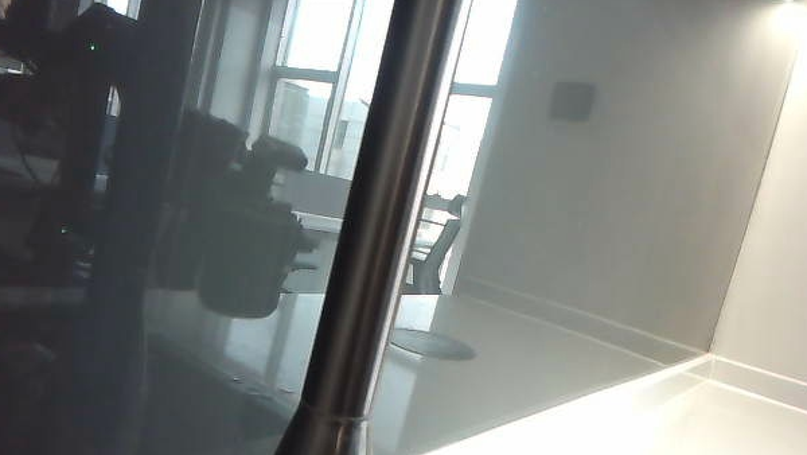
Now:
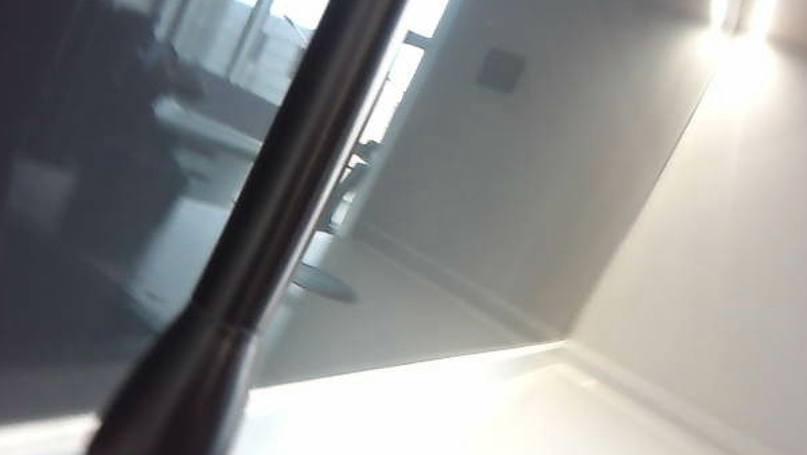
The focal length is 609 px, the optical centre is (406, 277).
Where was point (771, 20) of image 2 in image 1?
out of view
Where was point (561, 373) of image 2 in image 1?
[712, 390]
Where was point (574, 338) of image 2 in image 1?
[719, 351]
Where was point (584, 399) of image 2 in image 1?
[744, 414]
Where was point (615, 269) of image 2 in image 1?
[744, 268]
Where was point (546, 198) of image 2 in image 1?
[642, 215]
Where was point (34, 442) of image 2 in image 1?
out of view
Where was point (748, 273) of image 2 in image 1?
out of view
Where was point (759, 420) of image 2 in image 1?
out of view
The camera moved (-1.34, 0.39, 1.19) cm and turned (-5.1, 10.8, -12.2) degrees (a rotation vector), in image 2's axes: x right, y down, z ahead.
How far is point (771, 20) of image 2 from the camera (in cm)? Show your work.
Same point in image 1: out of view, so can't triangulate
Depth ≈ 113.5 cm
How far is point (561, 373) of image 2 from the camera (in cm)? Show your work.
Same point in image 1: (712, 390)
Lens distortion: small
With the camera's turn undone = (712, 390) rotated by (5.1, -10.8, 12.2) degrees = (554, 374)
Parallax in x = 554 − 561 = -7 px, too small to triangulate
Depth ≈ 126.1 cm
